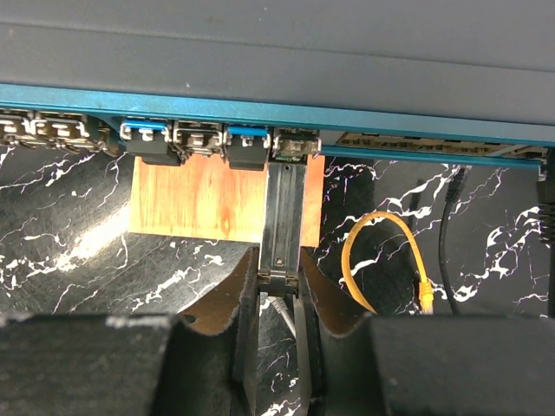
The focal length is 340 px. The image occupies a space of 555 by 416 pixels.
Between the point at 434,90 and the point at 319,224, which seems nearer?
the point at 434,90

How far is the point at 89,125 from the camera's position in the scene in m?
0.10

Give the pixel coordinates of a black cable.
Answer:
(444, 243)

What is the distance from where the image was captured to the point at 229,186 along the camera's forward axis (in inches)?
15.53

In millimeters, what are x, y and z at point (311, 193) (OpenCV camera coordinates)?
(36, -21, 394)

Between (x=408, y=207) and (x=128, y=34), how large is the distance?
1.220 ft

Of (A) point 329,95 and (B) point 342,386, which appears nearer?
(B) point 342,386

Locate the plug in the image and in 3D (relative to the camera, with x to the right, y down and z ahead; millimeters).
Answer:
(284,217), at (1, 2, 116)

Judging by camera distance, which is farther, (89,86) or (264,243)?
(264,243)

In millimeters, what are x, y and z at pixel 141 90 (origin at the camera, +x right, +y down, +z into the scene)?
(-37, -32, 89)

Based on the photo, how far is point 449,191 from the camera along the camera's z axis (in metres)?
0.41

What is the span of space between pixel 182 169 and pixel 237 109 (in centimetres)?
32.3

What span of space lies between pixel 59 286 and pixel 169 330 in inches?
17.80

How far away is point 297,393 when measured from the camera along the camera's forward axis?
392 mm

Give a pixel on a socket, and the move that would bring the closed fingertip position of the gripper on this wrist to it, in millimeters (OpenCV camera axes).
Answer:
(295, 144), offset (6, -39, -48)

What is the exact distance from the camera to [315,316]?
77 millimetres

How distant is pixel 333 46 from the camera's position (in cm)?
9.3

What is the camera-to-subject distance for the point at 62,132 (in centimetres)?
9.6

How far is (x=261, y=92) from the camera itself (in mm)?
91
